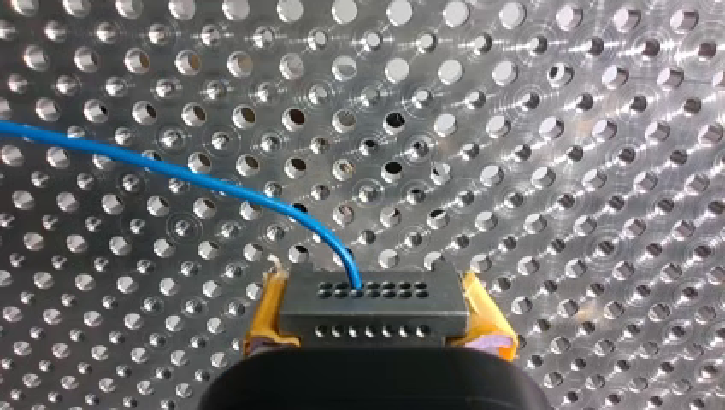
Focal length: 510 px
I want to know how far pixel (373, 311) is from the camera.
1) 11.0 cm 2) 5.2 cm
1)
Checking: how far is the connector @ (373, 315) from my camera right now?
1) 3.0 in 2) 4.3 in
2)
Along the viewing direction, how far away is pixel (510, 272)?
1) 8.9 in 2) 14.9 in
1)
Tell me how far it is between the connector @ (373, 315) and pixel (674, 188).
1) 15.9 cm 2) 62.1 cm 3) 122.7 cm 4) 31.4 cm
1)
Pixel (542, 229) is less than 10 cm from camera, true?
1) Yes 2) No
2)
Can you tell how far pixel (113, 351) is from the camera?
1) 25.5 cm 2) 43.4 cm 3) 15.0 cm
1)
